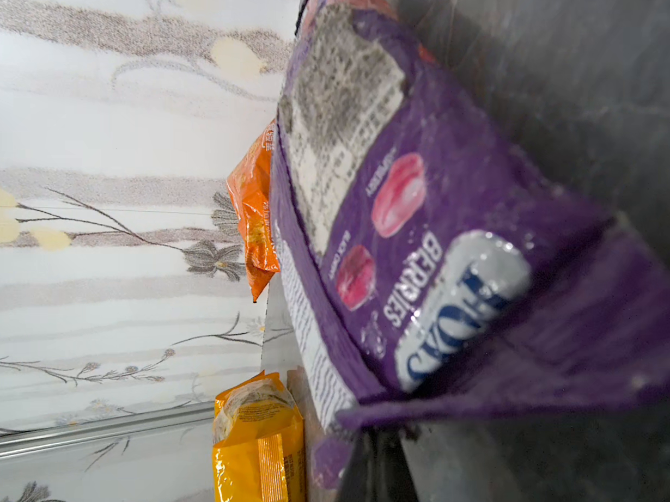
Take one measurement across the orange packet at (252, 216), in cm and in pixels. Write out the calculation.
Actual size ≈ 14.4 cm
Edges: (250, 146), (255, 301)
Size in pixels = sqrt((255 - 250)^2 + (301 - 146)^2) = 155 px
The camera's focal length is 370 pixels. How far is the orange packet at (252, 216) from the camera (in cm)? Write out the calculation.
Depth = focal length * actual size / size in pixels = 370 * 14.4 / 155 = 34.4 cm
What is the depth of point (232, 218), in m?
0.501
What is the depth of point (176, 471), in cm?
79.9
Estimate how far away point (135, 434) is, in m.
0.819
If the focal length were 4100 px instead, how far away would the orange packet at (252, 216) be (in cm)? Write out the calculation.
Depth = focal length * actual size / size in pixels = 4100 * 14.4 / 155 = 380.9 cm
